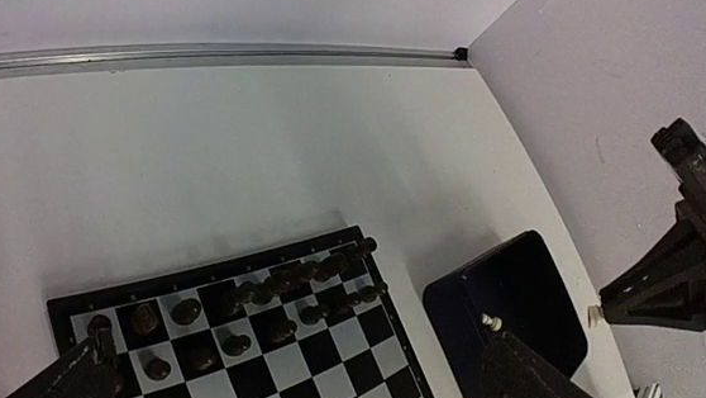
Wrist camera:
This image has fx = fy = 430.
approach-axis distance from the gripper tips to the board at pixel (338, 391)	13.2 cm
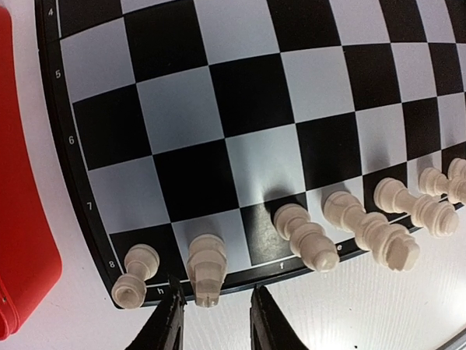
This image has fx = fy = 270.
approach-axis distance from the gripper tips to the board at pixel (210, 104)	4.7 cm
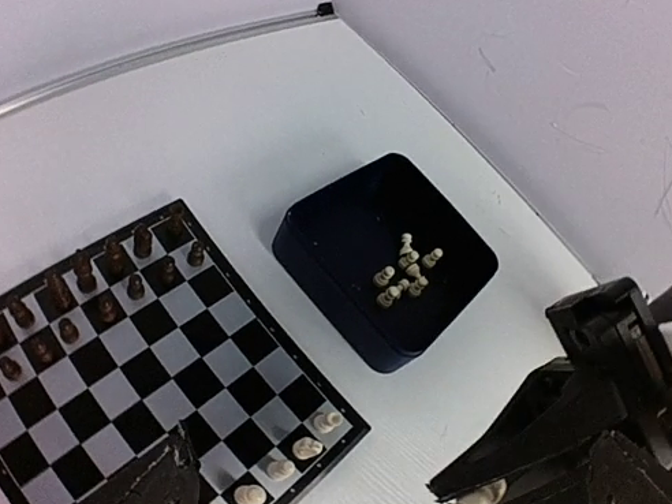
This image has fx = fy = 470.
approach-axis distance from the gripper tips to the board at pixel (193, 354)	21.2 cm
